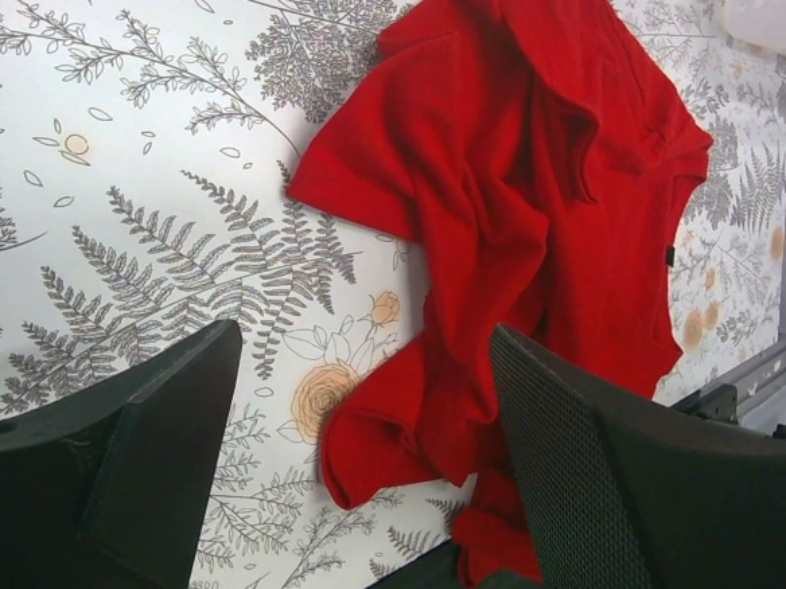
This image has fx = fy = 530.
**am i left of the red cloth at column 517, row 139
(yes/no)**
Yes.

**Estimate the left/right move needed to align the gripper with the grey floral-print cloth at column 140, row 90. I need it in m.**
About 0.086 meters to the left.

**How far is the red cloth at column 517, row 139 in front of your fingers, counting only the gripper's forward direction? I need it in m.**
Roughly 0.163 meters ahead of the tips.

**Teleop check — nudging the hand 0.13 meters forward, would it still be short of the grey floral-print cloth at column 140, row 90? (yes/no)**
No.

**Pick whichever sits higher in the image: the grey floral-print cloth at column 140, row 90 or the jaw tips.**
In the image, the grey floral-print cloth at column 140, row 90 appears higher than the jaw tips.

